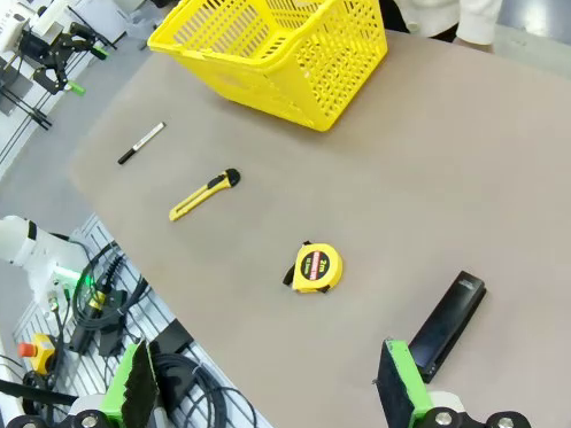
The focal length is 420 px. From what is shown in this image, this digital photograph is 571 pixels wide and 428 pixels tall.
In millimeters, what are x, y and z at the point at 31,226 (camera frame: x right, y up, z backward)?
(-606, -29, -870)

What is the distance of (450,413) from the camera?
0.092 meters

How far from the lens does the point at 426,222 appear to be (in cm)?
48.6

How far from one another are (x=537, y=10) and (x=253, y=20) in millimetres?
1694

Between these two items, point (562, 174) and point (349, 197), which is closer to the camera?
point (562, 174)

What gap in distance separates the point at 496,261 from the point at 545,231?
6.8 cm

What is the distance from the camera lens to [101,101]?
3303mm

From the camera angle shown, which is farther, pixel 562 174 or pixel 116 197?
pixel 116 197

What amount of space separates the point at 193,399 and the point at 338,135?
0.511 metres

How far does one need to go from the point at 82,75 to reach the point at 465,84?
442.9cm

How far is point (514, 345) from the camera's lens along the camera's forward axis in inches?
14.64

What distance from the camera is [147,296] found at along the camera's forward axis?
0.847 m

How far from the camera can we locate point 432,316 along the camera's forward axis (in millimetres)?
390

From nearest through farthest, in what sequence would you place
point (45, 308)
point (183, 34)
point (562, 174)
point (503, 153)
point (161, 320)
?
1. point (562, 174)
2. point (503, 153)
3. point (183, 34)
4. point (161, 320)
5. point (45, 308)

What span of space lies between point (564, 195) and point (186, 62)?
59.1cm

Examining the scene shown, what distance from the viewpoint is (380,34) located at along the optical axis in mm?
591

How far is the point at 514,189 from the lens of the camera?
1.466ft

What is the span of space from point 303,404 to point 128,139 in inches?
28.38

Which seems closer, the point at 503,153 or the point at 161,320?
the point at 503,153

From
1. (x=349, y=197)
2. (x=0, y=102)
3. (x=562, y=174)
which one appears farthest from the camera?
(x=0, y=102)

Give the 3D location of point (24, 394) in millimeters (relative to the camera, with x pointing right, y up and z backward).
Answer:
(-451, -316, -579)

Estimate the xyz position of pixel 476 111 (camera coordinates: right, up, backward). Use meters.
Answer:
(0.261, 0.139, -0.518)

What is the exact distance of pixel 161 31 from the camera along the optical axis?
66.7 cm
